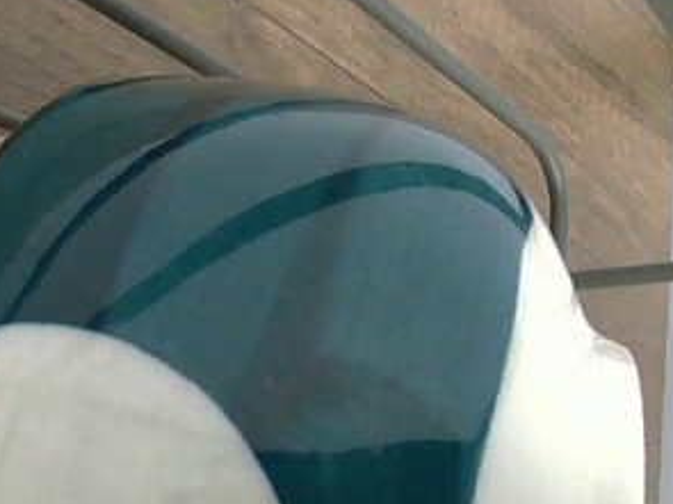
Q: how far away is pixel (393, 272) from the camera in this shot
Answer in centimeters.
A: I'd say 7.4 cm.
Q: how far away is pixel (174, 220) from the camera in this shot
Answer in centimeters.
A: I'd say 7.2 cm.
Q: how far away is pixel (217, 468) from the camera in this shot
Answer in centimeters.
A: I'd say 6.3 cm.
